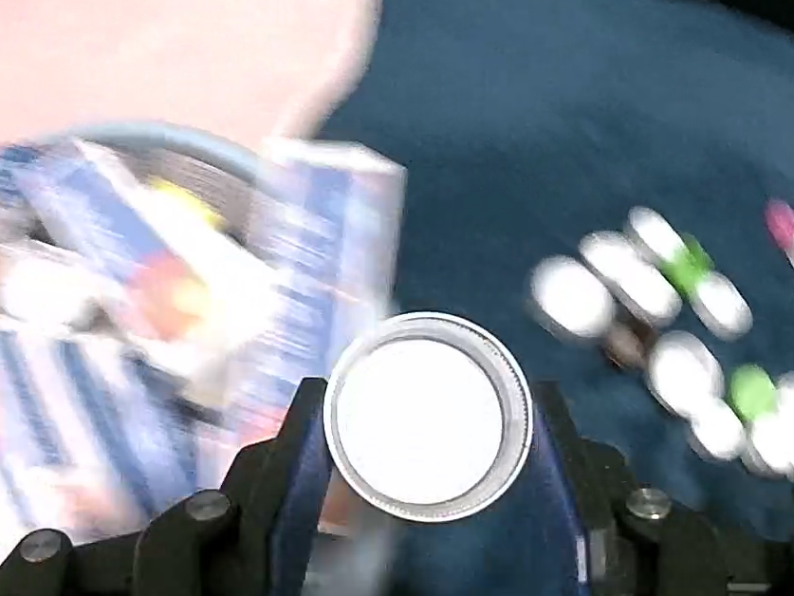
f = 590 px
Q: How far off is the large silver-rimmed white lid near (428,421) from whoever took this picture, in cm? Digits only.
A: 11
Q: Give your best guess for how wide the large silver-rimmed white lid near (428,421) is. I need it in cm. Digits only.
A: 4
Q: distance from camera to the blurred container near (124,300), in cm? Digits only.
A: 19
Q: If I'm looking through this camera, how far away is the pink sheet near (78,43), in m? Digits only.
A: 0.39
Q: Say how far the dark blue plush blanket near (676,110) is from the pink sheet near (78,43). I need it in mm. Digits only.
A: 501
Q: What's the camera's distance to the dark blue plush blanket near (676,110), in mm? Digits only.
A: 459
